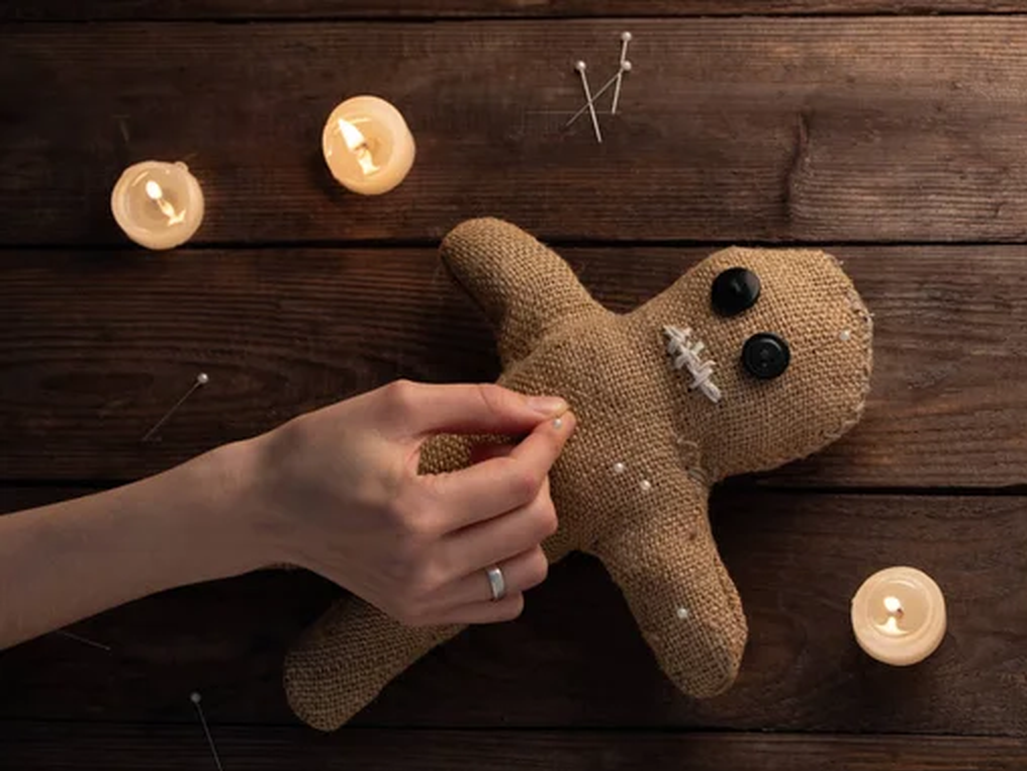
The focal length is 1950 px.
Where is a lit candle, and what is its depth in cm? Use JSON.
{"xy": [898, 616], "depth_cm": 79.0}
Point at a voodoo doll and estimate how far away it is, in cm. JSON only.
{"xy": [633, 438], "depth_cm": 74.7}
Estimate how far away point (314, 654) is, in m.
0.78
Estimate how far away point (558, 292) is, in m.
0.78
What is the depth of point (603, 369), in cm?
74.9
